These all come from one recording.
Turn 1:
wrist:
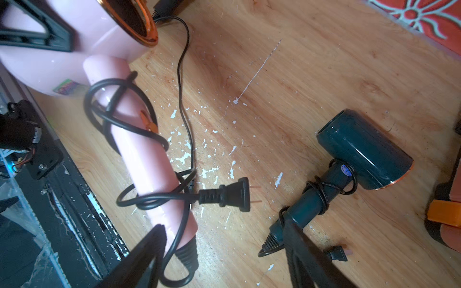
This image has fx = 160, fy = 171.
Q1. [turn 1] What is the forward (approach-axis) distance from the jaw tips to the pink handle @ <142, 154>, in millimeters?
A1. 50

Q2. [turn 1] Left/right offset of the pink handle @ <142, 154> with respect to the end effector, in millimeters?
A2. left 69

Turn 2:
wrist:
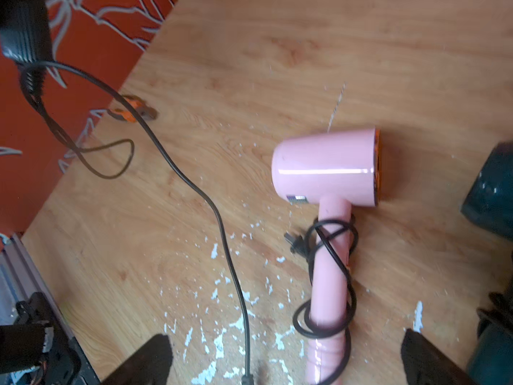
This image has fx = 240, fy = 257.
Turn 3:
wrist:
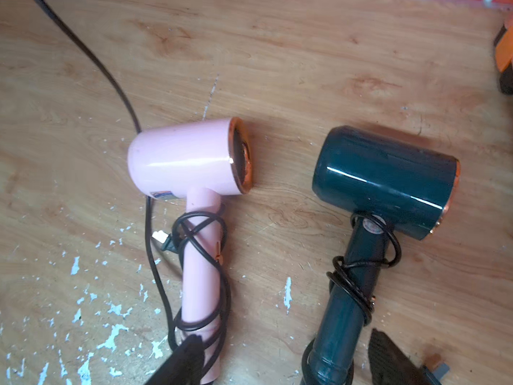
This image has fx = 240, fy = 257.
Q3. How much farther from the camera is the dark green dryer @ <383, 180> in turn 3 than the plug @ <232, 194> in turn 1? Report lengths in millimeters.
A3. 50

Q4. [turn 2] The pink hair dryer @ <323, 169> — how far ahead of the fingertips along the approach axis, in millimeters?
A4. 172

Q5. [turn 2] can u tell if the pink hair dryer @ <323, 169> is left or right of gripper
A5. right

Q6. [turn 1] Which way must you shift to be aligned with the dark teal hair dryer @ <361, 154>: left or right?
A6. right

